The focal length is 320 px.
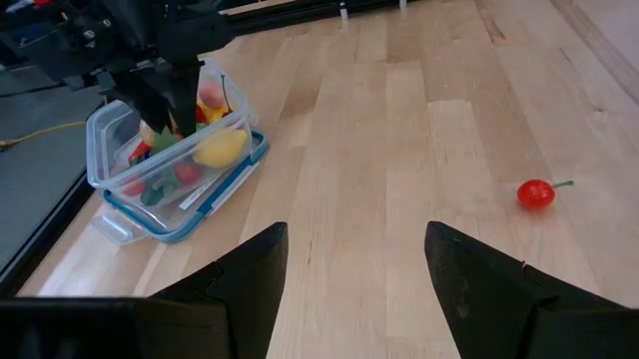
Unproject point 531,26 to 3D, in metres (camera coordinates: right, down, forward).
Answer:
(0.282, -0.211, 0.433)

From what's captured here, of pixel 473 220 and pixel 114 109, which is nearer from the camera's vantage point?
pixel 473 220

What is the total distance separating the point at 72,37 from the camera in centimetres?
23.6

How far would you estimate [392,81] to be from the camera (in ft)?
1.386

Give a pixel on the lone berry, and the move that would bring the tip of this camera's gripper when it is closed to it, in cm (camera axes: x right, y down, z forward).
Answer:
(536, 194), offset (15.5, -1.0, 13.8)

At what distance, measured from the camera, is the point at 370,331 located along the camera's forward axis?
0.225 m

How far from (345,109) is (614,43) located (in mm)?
317

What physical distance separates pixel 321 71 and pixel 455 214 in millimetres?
309

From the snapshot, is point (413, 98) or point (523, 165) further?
point (413, 98)

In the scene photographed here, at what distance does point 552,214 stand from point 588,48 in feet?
0.844

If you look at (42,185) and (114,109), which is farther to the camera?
(42,185)

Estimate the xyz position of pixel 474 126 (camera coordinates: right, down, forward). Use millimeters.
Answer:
(157, -59, 333)

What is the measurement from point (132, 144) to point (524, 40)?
52.9 cm

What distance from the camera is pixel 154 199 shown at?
336mm

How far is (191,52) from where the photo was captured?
0.891 feet

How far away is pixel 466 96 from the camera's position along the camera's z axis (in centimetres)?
36.8

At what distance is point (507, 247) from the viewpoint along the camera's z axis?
0.241 meters

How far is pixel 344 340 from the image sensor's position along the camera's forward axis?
0.224 meters
